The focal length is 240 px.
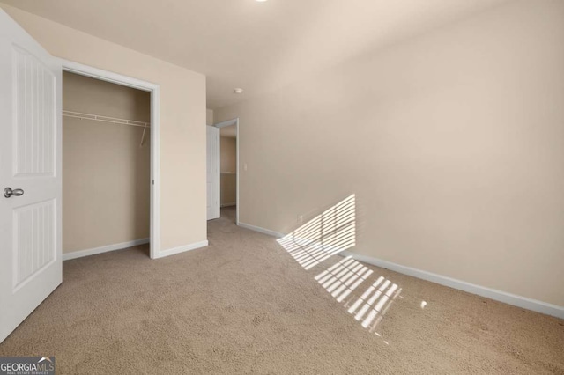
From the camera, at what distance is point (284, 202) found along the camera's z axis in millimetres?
3955

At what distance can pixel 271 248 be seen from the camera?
11.4ft

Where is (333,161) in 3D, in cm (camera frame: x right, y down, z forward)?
(69, -35, 328)

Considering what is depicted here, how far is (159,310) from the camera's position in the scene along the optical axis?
6.25 ft

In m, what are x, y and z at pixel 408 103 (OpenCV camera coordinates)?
(1.34, -0.89, 2.58)

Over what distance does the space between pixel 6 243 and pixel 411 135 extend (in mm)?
3404

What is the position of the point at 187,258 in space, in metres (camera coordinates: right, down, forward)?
(-1.18, 0.88, 3.04)

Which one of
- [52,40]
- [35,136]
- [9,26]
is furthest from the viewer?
[52,40]

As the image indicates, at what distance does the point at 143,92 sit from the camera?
359 cm

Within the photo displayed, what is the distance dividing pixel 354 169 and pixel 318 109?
40.3 inches

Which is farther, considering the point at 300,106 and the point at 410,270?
the point at 300,106

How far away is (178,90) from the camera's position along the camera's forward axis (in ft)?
10.4

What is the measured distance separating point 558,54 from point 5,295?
165 inches

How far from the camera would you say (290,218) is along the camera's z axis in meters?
3.88

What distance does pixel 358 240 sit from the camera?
3043mm

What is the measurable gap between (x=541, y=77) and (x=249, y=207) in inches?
155

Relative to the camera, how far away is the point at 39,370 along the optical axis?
1.33 m

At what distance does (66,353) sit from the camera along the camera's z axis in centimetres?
143

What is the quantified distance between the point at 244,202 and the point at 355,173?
2345 mm

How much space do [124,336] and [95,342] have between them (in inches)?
6.1

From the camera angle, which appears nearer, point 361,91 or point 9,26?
point 9,26

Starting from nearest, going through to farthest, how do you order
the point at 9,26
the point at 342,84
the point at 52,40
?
1. the point at 9,26
2. the point at 52,40
3. the point at 342,84

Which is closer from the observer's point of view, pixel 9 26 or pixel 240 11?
pixel 9 26
